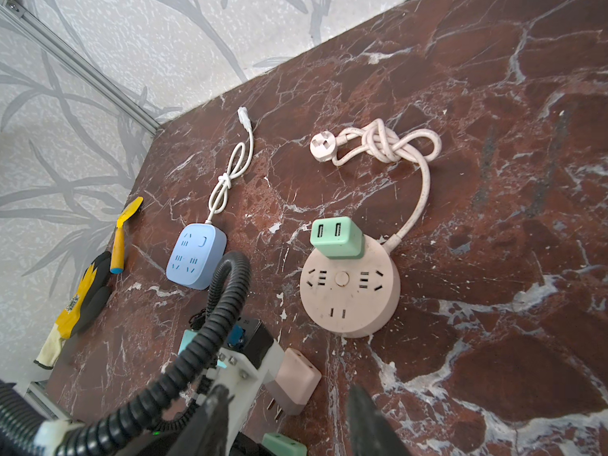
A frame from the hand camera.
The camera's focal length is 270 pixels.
Which way must you shift to be aligned with the round pink power strip @ x=349, y=291: left or right? Answer in a sentence. For the round pink power strip @ x=349, y=291, it's right.
Looking down from my wrist, is the pink adapter @ x=294, y=381 off to my left? (Y/N) N
Tell me the along-axis distance from the gripper's tips to the pink adapter @ x=294, y=381. I need it in cm. Round it. Tell me briefly. 12 centimeters from the fingertips.
Is the round pink power strip @ x=349, y=291 beyond where the jaws end up after a 7 centimeters advance along their pointing direction? (Y/N) Y
